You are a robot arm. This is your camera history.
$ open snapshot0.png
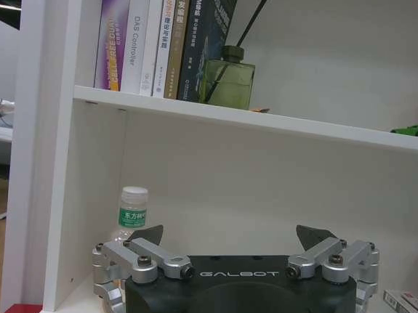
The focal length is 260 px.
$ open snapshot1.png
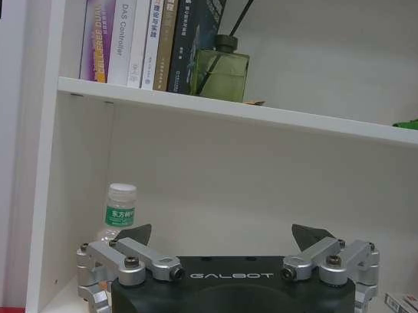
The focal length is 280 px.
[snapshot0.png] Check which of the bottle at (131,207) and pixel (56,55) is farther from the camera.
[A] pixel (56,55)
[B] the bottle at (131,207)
A
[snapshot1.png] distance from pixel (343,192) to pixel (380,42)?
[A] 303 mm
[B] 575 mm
A
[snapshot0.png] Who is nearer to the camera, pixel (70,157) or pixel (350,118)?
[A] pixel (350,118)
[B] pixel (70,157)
B
